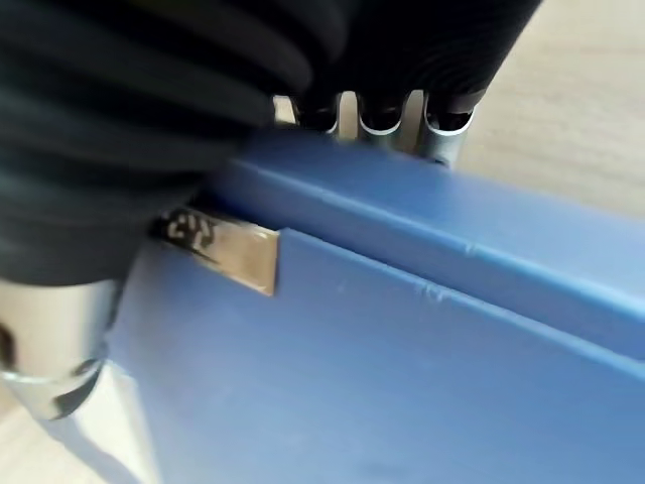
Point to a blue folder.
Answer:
(404,353)

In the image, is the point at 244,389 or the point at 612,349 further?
the point at 244,389

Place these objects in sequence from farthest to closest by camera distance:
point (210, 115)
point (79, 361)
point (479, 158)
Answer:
point (479, 158) > point (79, 361) > point (210, 115)

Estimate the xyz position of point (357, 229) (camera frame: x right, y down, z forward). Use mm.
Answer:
(11, -6, 66)

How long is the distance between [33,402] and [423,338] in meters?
0.106

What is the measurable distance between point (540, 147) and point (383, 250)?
0.127 metres

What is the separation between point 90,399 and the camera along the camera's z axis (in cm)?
14.5

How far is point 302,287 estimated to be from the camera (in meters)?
0.075

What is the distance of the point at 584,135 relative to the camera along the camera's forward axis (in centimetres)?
13.6

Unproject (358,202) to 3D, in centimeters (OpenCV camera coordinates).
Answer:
(1.1, -1.1, 6.4)

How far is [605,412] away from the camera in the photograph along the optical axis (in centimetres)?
6.3

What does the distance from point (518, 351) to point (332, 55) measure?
0.232 feet

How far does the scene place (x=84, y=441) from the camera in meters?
0.219

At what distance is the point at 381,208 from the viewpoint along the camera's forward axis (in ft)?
0.211

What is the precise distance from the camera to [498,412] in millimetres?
74

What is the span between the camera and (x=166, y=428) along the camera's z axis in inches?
5.51

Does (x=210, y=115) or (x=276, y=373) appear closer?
(x=210, y=115)

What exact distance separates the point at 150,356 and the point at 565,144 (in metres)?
0.193
